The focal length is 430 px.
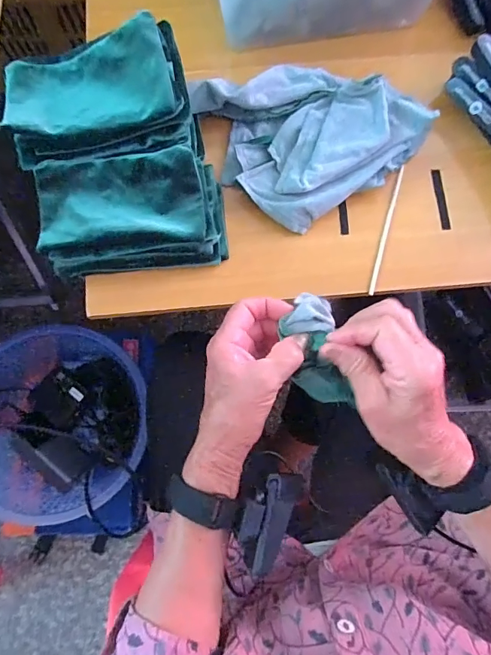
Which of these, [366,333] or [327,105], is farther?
[327,105]

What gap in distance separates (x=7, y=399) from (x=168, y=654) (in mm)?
490

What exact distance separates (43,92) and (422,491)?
49.7 centimetres

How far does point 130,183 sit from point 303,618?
0.41 m

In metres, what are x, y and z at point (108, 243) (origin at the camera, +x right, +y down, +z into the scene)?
(-0.135, -0.084, 0.421)

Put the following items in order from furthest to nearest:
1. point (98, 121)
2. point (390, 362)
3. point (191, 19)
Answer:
point (191, 19)
point (98, 121)
point (390, 362)

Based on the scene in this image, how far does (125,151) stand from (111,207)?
0.193 feet

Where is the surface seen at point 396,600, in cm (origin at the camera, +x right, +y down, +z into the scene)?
(11.6, 20.8, 32.9)

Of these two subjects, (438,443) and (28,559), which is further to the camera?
(28,559)

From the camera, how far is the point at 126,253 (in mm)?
432

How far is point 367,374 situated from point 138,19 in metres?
0.38

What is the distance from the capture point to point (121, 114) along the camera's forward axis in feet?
1.29

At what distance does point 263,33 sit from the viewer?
1.621 ft

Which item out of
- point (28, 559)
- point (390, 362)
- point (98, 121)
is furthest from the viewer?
point (28, 559)

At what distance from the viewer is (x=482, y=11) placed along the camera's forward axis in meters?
0.50

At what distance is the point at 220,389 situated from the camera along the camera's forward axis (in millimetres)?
333

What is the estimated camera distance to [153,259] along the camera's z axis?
1.459ft

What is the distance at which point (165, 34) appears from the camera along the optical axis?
0.41 metres

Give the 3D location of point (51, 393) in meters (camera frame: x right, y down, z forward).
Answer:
(-0.313, 0.106, 0.693)

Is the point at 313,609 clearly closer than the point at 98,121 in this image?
Yes

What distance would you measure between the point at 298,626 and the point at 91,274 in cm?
37.7

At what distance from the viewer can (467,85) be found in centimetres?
46.5

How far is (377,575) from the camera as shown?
40.2 cm
